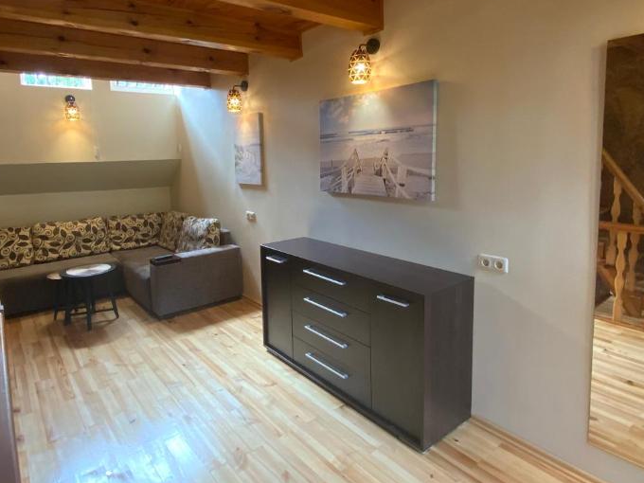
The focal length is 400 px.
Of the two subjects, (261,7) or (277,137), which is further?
(277,137)

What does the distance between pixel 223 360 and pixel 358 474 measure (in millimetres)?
1439

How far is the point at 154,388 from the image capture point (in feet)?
9.24

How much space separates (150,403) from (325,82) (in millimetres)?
2587

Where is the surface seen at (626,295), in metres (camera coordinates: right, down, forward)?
(1.31, 0.22, 1.92)

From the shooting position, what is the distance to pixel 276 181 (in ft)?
12.3

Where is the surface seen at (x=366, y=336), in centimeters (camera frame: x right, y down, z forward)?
(24, 54, 245)

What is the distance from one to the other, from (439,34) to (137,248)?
4.47 m

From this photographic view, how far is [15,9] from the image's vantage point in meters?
1.98

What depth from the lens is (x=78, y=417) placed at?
2.50 meters

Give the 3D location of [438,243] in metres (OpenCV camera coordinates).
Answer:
(0.69, 0.00, 2.52)

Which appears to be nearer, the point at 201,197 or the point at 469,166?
the point at 469,166

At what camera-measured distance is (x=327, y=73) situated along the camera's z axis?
119 inches

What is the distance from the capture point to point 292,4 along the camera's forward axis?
2.10 meters

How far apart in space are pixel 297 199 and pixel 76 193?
3.45 metres

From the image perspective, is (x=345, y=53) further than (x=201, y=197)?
No

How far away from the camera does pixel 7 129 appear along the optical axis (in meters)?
4.06

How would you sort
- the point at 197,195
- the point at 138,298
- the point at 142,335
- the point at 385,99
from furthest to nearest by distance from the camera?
the point at 197,195 > the point at 138,298 > the point at 142,335 > the point at 385,99

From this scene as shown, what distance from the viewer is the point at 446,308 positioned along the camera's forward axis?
2.24 metres

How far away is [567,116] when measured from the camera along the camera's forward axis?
1.91 m

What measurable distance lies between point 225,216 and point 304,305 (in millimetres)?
2127

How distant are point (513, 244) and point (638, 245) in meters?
0.50

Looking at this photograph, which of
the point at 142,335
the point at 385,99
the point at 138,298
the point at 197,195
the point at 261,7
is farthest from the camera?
the point at 197,195
